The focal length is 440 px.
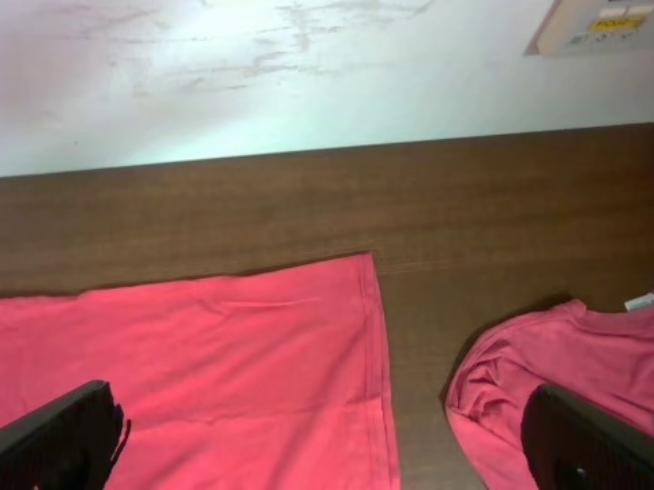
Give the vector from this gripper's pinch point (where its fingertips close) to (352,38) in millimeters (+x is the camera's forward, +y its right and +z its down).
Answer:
(245, 21, -194)

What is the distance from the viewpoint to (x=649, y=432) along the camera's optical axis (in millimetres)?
398

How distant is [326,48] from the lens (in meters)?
0.346

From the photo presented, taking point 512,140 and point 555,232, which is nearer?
point 555,232

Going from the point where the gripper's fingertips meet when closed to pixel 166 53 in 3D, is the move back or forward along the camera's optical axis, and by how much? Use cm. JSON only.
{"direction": "forward", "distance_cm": 23.6}

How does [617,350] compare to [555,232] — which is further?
[555,232]

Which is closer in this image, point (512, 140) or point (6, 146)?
point (6, 146)

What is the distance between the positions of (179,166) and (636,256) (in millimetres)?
488

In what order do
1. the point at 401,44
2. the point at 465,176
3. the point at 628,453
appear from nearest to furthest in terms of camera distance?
the point at 628,453 < the point at 401,44 < the point at 465,176

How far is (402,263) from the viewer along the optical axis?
1.465ft

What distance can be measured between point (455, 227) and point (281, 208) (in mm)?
182

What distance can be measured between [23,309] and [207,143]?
0.242 m

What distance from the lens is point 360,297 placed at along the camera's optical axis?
0.434m

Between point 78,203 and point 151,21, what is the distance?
0.242m

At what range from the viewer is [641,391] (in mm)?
409

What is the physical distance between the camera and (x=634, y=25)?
1.100ft

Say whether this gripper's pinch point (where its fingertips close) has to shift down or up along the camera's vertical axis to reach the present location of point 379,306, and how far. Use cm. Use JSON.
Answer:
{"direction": "down", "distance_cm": 2.6}

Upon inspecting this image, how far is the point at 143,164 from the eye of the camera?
1.563 feet

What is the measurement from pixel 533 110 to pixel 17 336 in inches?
22.12

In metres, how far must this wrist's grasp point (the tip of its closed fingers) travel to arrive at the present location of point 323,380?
0.327

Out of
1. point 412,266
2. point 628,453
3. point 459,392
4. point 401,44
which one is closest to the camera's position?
point 628,453

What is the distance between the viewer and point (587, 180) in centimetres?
48.1

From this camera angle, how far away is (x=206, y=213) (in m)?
0.461

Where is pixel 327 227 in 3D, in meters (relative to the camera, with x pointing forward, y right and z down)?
(0.457, 0.001, -0.017)

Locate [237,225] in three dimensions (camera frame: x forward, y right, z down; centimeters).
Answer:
(45.7, -9.2, -2.0)

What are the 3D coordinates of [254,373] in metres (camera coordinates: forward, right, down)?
(0.410, -0.068, 0.120)

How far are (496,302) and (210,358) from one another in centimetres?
28.1
